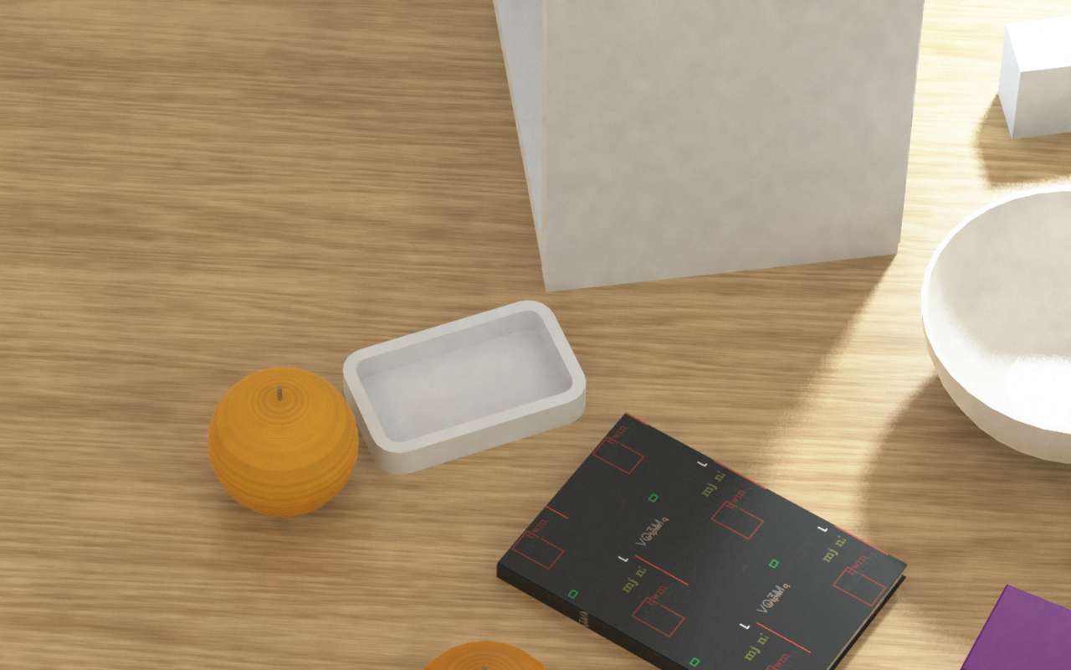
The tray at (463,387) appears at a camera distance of 2.4 m.
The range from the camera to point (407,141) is 2.5 m.
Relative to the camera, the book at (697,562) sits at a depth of 2.3 m.
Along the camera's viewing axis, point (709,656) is 2.3 m out.
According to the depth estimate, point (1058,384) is 2.4 m from the camera.
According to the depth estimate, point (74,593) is 2.3 m from the camera.
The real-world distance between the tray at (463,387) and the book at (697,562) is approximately 0.2 m.
